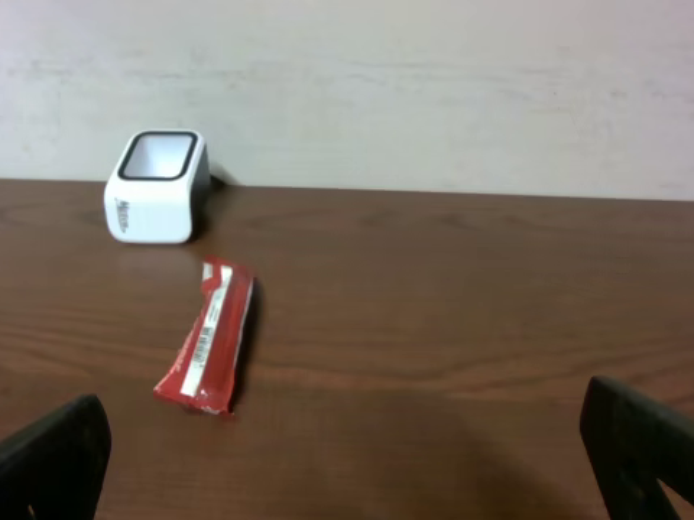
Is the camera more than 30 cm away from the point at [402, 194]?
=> Yes
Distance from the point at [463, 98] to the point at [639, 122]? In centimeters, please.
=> Approx. 21.1 cm
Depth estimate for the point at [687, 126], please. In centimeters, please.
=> Approx. 55.8 cm
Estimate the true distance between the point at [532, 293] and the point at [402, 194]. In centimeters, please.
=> Approx. 23.3 cm
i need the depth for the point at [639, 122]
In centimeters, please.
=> Approx. 55.7 cm
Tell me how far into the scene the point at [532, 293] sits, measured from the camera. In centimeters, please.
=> Approx. 42.4 cm
